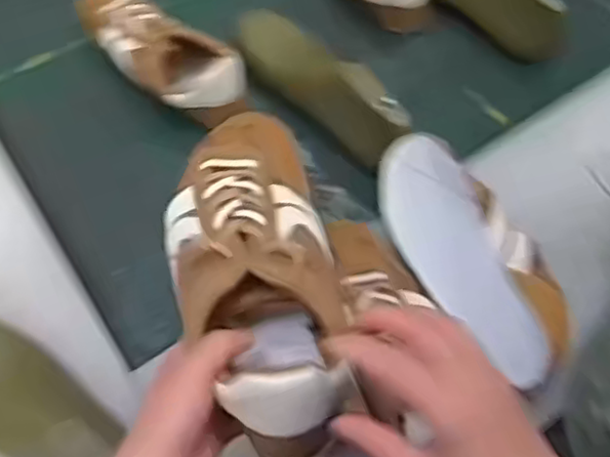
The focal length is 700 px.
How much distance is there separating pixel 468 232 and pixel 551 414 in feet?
0.588

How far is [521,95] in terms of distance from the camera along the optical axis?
880 mm

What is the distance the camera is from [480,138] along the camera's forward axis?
90.7cm

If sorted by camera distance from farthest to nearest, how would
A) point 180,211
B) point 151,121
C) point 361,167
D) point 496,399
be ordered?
point 151,121, point 361,167, point 180,211, point 496,399

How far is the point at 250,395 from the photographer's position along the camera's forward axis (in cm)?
40.9

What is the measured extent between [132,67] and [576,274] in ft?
1.751

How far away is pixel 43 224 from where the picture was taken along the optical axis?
70.5cm

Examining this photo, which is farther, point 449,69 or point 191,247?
point 449,69

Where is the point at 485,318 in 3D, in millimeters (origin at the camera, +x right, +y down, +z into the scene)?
(155, 76, 632)

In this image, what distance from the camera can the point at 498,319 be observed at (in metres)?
0.624

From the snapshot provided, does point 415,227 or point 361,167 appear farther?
point 361,167

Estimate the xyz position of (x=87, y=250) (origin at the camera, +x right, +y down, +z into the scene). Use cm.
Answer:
(-30.4, 3.0, 97.1)

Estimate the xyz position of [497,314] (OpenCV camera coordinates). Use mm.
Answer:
(163, 72, 625)

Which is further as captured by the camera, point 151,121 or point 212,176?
point 151,121

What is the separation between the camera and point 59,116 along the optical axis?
3.046 feet

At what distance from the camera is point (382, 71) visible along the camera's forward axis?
902 mm

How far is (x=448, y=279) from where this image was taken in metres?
0.658

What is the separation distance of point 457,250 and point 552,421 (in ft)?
0.569

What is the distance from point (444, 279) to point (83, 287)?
1.124 feet

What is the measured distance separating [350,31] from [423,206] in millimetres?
335

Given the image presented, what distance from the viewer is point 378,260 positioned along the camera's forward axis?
26.62 inches

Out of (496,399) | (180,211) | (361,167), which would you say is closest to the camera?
(496,399)

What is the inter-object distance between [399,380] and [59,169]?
71.0 cm
